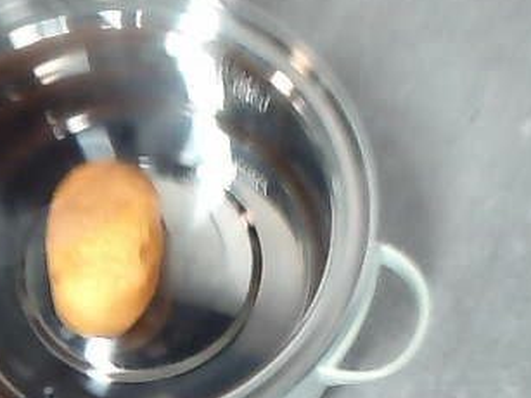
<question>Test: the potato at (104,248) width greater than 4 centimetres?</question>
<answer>Yes.</answer>
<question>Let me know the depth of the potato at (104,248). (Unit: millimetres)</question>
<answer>That's 376 millimetres.</answer>
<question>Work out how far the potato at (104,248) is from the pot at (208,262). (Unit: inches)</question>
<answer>Best guess: 4 inches.</answer>
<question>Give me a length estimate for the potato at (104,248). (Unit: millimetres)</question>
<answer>I'd put the potato at (104,248) at 90 millimetres.</answer>
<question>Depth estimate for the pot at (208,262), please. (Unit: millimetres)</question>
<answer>That's 474 millimetres.</answer>
